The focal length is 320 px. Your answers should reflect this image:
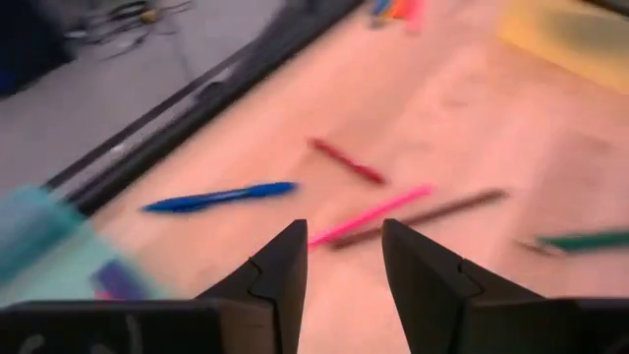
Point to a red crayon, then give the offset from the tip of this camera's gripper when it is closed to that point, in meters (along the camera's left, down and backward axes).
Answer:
[346, 161], offset (-0.018, -0.036, -0.195)

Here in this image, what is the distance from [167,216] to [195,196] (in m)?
0.030

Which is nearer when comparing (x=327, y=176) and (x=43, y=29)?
(x=327, y=176)

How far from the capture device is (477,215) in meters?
0.269

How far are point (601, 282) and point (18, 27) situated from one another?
8.006 feet

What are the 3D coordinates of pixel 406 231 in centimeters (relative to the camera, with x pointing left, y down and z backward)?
(-2.6, 1.5, -9.4)

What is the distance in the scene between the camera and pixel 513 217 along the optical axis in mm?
266

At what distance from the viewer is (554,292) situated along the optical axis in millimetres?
231

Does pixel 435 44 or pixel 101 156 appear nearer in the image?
pixel 435 44

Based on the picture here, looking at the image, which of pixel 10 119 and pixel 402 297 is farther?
pixel 10 119

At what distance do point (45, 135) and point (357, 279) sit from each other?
191.4cm

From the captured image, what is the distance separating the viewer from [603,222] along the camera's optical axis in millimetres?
260

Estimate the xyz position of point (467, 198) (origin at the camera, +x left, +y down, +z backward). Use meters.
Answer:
(-0.132, 0.016, -0.278)

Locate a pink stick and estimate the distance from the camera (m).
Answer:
(369, 216), 0.269 m

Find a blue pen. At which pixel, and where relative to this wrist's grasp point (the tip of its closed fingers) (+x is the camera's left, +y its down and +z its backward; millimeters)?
(221,197), offset (95, -4, -174)

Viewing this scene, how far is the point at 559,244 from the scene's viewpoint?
0.249 m

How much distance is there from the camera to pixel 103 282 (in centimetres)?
24.4

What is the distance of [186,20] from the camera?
2.104 m

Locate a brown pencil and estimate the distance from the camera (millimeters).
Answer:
[423, 216], 269 millimeters

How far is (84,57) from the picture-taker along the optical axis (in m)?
1.916

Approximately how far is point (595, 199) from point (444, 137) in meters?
0.136
